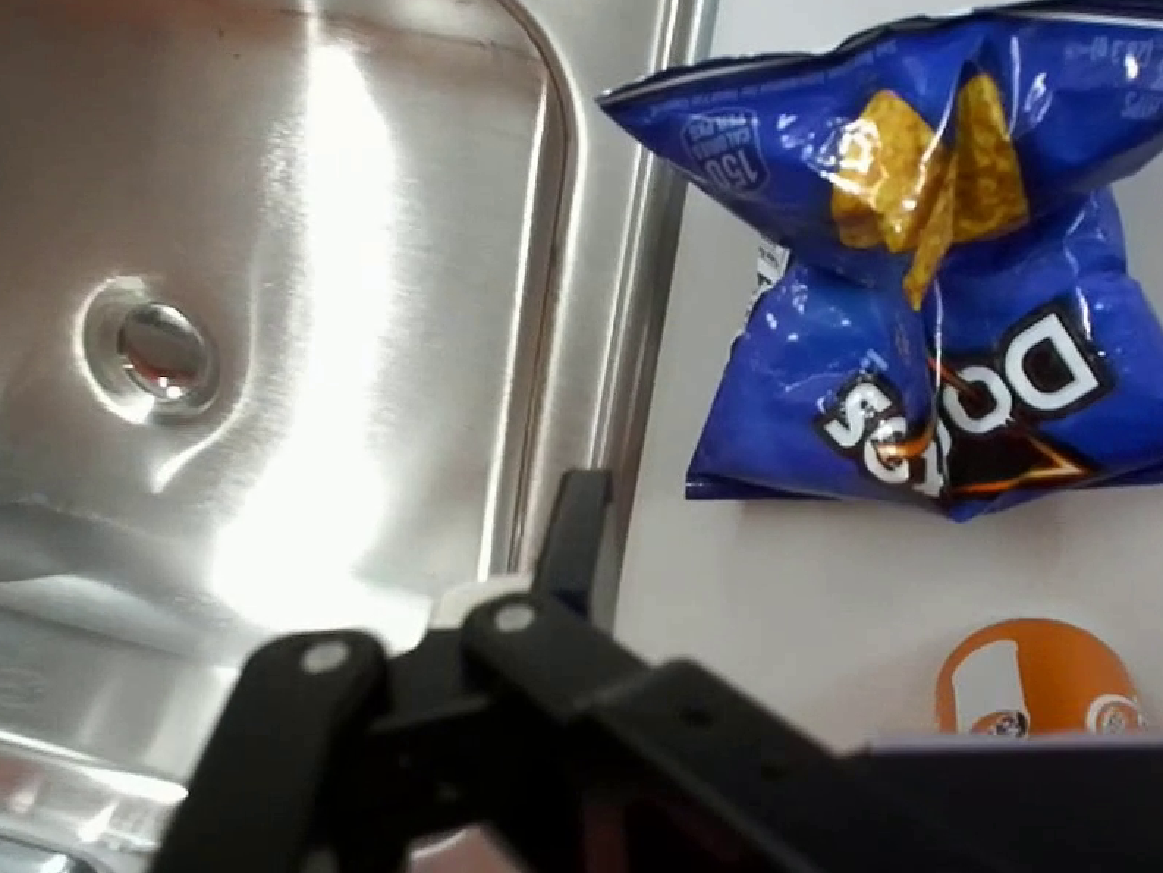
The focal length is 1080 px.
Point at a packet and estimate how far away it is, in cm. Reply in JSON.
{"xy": [889, 147], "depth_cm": 23.3}
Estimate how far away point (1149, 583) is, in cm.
32.7
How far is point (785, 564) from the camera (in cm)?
34.5
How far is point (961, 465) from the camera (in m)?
0.270
